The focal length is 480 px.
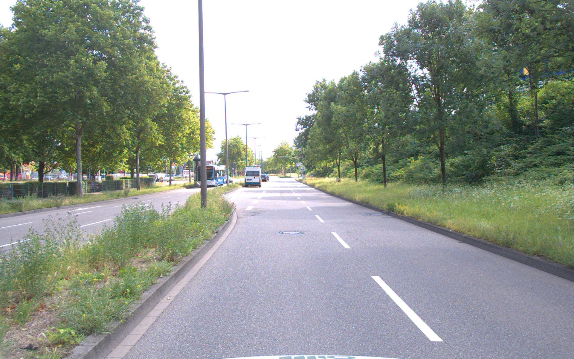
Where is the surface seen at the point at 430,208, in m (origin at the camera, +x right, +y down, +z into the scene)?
(5.01, 1.10, 17.41)

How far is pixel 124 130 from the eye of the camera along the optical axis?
1669 inches

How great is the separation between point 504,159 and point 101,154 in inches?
1526

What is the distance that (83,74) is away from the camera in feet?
100

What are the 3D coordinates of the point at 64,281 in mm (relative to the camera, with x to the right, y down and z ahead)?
(-2668, 1170, 5665)

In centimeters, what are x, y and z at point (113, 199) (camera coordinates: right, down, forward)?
(-1354, 165, 3668)

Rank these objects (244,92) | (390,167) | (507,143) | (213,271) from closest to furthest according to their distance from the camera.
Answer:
(213,271) → (507,143) → (390,167) → (244,92)

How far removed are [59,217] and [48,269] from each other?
17805 mm

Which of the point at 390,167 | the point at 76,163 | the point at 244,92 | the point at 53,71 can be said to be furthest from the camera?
the point at 76,163

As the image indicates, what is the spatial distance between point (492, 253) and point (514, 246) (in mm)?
489

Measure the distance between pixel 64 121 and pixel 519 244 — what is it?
31229mm

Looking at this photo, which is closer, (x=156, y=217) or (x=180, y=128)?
(x=156, y=217)

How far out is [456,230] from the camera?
12905 mm

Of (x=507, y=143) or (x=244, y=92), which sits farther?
(x=244, y=92)

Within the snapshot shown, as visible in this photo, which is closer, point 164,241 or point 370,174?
point 164,241

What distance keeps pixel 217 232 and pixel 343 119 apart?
2927 cm

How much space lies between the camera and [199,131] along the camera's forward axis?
6423cm

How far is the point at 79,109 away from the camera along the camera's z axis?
107 feet

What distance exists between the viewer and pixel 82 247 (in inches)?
246

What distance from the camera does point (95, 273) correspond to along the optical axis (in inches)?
238

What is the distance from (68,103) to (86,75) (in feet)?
11.3

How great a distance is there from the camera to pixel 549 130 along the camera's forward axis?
2740 cm

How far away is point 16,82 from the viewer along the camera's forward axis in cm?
3947
